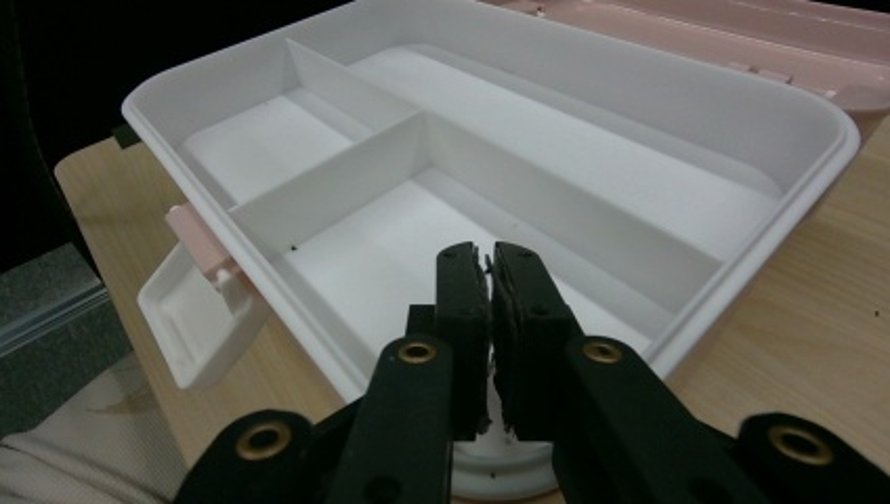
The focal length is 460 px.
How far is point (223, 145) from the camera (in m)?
0.20
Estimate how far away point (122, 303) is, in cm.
28.2
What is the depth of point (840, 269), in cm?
25.1
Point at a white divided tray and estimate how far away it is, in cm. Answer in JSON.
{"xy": [630, 103], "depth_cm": 17.7}
